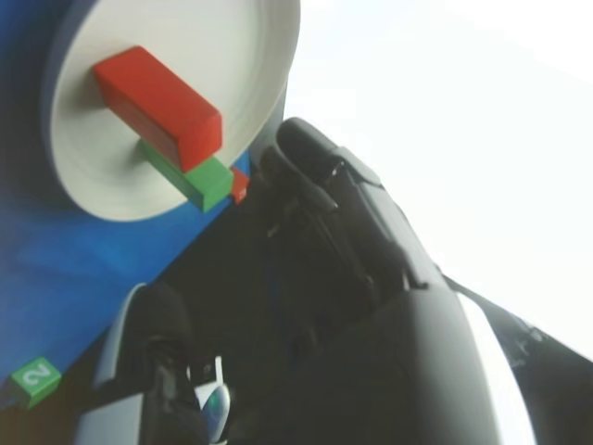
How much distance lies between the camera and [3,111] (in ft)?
0.384

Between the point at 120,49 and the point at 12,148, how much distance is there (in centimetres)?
6.5

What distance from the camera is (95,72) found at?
0.429 feet

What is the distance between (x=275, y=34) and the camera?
20.2cm

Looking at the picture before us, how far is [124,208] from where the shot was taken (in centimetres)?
20.5

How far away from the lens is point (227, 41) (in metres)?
0.189

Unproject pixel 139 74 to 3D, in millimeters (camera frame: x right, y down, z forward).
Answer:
(-78, -71, 133)

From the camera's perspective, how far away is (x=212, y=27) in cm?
17.2

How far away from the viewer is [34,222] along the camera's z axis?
167 millimetres

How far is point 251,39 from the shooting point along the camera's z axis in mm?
200

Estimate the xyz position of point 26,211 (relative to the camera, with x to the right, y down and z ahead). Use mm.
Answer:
(-155, -13, 159)

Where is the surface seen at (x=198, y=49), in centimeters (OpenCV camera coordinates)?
(-6.9, -11.0, 17.8)

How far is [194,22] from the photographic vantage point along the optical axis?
16.0cm
